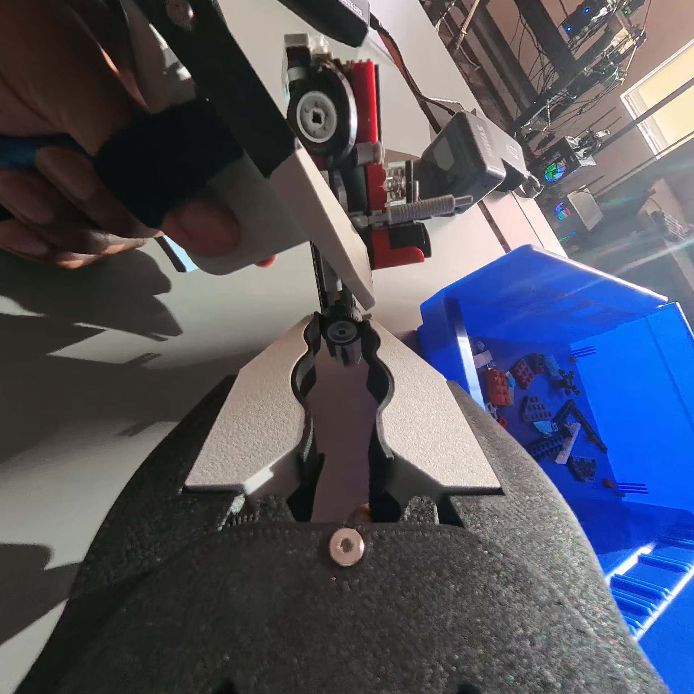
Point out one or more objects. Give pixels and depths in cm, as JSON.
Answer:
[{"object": "grey table", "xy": [112, 356], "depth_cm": 14.0}, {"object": "grey power adapter", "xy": [473, 157], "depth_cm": 27.6}, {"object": "truck", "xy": [364, 112], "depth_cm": 11.2}, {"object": "grey-hubbed wheel", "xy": [319, 120], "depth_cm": 10.6}, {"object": "blue bin", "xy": [638, 338], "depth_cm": 31.9}]

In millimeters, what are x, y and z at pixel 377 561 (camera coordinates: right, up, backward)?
(5, -36, -49)

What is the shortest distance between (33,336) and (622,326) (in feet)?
1.619

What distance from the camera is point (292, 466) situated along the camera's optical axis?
69mm

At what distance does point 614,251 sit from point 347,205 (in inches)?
80.89

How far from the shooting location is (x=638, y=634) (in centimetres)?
14.7

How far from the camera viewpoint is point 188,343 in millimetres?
157

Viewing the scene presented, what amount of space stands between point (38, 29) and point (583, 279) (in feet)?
0.933

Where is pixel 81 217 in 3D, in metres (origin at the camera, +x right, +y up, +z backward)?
(-0.103, 0.050, -0.113)

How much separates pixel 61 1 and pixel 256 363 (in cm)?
10.7

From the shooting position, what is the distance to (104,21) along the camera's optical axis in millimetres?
91

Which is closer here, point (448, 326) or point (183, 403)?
point (183, 403)

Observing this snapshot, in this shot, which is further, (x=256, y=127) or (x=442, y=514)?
(x=256, y=127)

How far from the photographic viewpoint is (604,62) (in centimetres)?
186.2

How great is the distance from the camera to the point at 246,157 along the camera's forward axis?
9.7 cm

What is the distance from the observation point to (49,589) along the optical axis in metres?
0.109

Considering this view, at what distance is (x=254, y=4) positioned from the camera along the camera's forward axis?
0.873 ft

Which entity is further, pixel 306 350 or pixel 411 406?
pixel 306 350
